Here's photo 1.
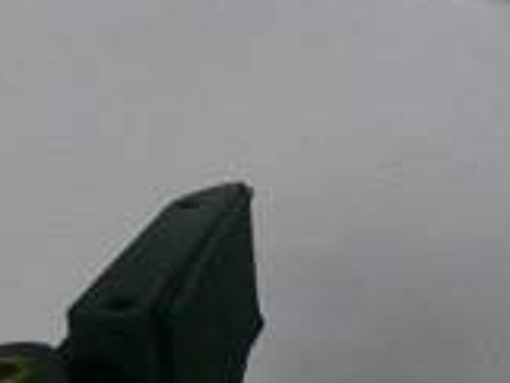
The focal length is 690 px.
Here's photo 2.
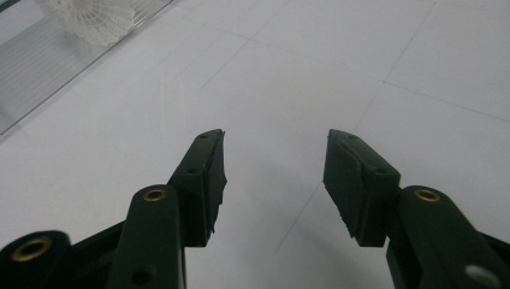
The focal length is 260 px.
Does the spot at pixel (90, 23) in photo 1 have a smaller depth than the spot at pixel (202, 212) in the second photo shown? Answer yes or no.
no

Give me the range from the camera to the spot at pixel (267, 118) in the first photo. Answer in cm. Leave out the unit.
17.0

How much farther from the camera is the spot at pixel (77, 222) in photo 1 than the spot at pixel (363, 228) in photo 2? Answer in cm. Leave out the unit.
9.0

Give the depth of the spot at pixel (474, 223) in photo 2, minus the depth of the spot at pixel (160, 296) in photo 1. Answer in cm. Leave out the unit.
5.6

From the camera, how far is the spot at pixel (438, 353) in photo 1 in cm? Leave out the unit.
12.1

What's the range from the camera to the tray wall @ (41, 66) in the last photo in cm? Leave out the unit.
27.4

